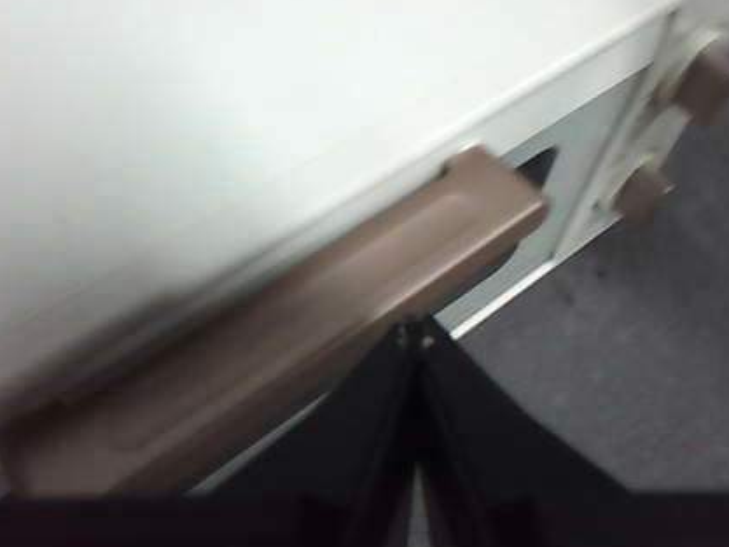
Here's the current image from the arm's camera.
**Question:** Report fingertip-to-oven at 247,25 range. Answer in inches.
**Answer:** Approx. 5.2 inches

